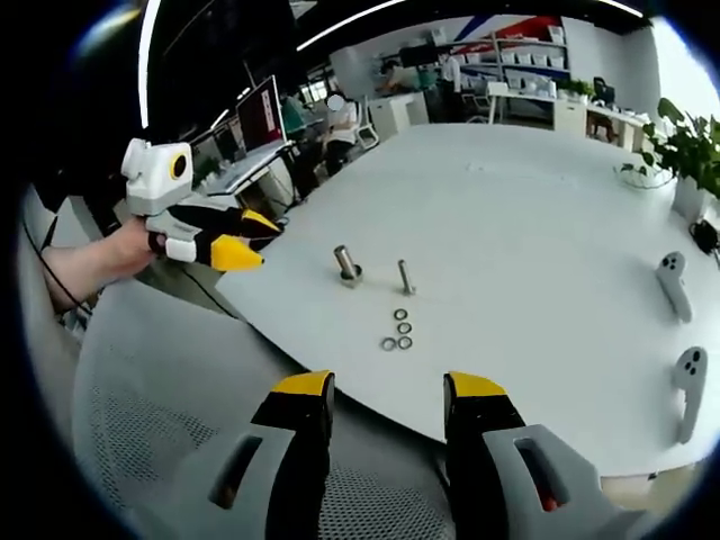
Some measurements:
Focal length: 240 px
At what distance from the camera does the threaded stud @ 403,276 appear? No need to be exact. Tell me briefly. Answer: The threaded stud @ 403,276 has a depth from the camera of 310 mm.
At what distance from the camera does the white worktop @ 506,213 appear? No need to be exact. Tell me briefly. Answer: The white worktop @ 506,213 has a depth from the camera of 383 mm.
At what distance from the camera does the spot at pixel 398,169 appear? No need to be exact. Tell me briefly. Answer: The spot at pixel 398,169 has a depth from the camera of 655 mm.
